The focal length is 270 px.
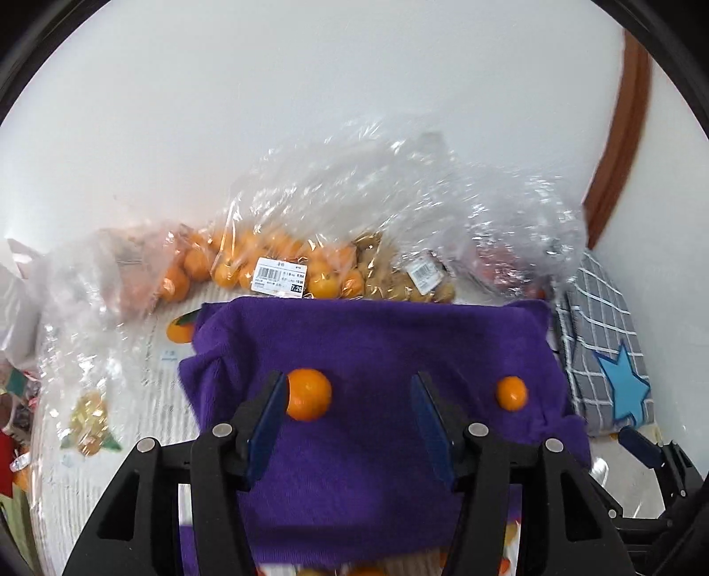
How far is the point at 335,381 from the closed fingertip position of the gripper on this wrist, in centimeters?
10.3

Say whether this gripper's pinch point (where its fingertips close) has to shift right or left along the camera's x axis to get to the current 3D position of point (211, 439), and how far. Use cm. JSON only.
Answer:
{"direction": "left", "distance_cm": 4.1}

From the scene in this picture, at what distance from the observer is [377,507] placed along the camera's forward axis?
160 mm

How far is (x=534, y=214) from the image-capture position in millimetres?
247

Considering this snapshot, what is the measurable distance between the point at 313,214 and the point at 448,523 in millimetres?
325

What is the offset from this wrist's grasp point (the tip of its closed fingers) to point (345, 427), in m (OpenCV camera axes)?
(-0.003, 0.060, 0.071)

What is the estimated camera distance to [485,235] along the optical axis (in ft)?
1.012

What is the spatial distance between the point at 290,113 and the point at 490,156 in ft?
0.975

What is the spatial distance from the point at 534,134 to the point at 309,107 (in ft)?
1.187

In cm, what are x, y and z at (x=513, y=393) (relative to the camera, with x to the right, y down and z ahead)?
(15.2, 7.9, 21.1)

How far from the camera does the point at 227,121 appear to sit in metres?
0.237

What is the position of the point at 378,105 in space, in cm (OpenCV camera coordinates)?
(3.4, -24.5, 26.2)

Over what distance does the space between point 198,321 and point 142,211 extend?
19.9cm

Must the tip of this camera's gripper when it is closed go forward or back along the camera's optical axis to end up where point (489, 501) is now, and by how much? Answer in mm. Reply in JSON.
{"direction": "back", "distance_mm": 85}

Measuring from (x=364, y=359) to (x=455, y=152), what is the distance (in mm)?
315

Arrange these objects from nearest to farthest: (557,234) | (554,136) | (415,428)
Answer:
(415,428)
(557,234)
(554,136)

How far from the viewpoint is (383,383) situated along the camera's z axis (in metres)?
0.233

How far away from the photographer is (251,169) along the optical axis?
0.838 ft

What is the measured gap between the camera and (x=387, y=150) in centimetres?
28.3

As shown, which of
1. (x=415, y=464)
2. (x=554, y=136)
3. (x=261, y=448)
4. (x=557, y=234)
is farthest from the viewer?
(x=554, y=136)

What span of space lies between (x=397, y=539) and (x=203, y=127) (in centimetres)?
43.9

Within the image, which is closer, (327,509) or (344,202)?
(327,509)

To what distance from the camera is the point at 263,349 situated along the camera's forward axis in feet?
0.766

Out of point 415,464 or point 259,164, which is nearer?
point 415,464

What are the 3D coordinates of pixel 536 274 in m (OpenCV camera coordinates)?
(0.243, -0.043, 0.294)

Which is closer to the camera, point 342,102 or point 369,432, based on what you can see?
point 369,432

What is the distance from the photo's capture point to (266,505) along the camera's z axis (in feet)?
0.492
